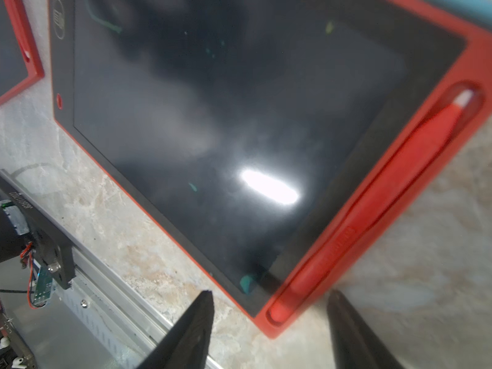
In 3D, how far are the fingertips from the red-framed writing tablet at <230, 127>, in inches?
Close to 3.0 in.
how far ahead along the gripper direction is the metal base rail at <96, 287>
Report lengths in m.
Around 0.090 m forward.
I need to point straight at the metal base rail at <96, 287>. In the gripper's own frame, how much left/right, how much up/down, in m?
To center the metal base rail at <96, 287> on the tool axis, the gripper moves 0.196 m left and 0.107 m down.
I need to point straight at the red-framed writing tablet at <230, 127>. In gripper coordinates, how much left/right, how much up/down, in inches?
It's 0.8 in left and 2.6 in up in the gripper's frame.
